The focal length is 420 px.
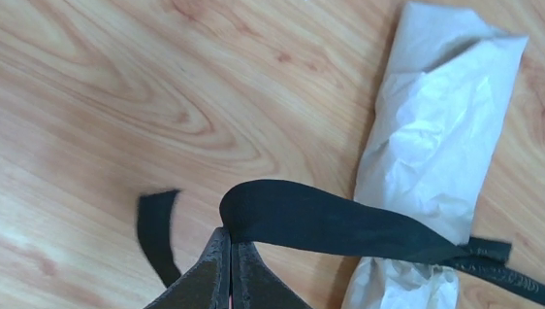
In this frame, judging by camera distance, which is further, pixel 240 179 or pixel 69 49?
pixel 240 179

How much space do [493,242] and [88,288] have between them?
332 millimetres

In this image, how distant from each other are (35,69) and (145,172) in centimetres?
7.9

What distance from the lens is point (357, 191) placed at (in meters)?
0.306

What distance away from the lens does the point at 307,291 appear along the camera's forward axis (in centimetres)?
29.8

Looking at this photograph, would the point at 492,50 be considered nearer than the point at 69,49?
No

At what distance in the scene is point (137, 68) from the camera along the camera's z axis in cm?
23.4

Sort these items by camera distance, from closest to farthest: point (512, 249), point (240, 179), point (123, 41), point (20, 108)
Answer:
point (20, 108) < point (123, 41) < point (240, 179) < point (512, 249)

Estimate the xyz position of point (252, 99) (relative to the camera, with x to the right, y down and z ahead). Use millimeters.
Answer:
(-13, -34, 269)

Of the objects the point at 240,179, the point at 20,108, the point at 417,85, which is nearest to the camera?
the point at 20,108

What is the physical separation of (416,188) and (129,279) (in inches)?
8.18

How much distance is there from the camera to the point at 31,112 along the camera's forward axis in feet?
0.691

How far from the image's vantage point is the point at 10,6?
0.204 metres

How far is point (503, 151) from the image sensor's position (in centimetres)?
38.2

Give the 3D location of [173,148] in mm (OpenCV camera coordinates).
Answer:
(-60, -4, 247)

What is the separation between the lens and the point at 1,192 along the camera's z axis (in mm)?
206

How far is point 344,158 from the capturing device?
305 millimetres

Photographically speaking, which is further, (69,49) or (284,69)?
(284,69)

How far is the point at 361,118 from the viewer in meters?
0.309

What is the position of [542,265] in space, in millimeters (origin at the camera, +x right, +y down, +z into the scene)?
(262, 109, 422)

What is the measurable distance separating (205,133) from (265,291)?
17.7 centimetres

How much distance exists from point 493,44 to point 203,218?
24.0 cm

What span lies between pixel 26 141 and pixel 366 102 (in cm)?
22.1
